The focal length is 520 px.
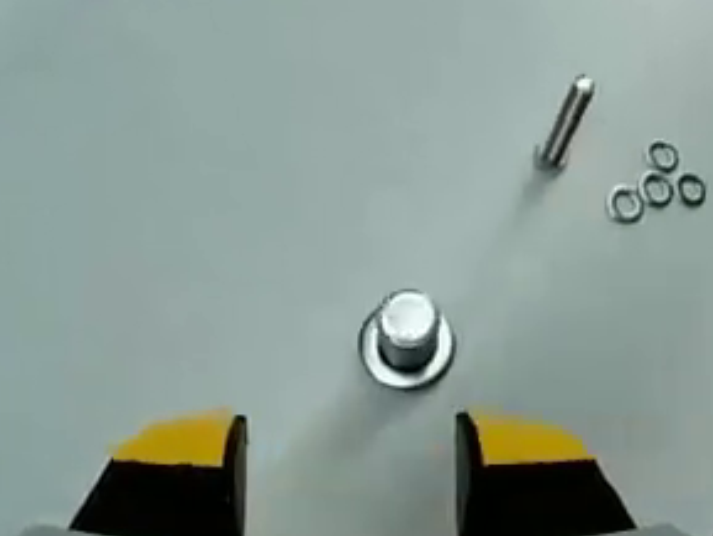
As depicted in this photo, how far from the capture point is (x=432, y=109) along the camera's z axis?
247 millimetres

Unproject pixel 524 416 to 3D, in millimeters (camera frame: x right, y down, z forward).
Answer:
(68, 62, 201)

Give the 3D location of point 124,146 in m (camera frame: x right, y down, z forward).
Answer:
(-0.125, -0.062, 0.256)

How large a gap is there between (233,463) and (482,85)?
22.1 centimetres

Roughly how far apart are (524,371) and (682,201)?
4.60 inches

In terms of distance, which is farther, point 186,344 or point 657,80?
point 657,80

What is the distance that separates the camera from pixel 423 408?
206 mm

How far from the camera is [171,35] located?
27.9 cm

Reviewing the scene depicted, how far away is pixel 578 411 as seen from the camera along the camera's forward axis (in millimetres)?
199

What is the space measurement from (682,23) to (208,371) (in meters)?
0.332

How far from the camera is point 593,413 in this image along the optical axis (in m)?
0.198

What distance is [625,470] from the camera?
0.189 meters

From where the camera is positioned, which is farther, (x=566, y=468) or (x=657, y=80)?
(x=657, y=80)

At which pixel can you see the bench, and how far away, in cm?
[139,53], 27.7 cm

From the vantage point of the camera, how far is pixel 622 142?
0.764 feet

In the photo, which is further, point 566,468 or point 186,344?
point 186,344

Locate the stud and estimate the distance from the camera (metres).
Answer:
(403, 334), 0.150 metres

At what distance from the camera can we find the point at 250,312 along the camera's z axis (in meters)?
0.224

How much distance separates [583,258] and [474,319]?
5.7 cm
